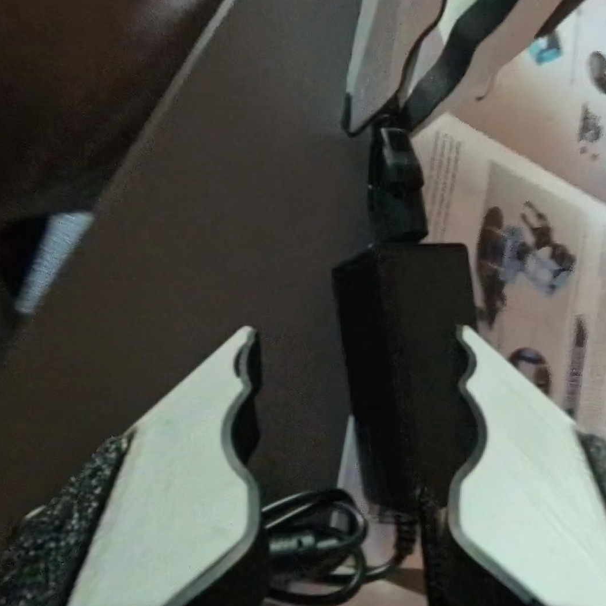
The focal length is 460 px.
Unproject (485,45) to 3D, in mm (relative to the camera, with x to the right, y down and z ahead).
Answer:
(68, -89, 177)

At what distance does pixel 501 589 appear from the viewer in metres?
0.056

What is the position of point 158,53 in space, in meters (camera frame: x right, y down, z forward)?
(-0.080, -0.143, 0.321)

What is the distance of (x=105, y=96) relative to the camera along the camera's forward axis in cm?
30.7

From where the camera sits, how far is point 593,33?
27.7cm

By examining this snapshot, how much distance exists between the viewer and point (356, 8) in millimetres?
221

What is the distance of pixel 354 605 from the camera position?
16.9 cm

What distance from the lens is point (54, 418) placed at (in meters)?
0.154

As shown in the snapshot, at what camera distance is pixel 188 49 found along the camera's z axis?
0.330m

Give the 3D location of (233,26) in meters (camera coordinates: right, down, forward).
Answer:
(-0.022, -0.099, 0.199)

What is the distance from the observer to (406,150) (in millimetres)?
188

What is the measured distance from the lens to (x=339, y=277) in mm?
189
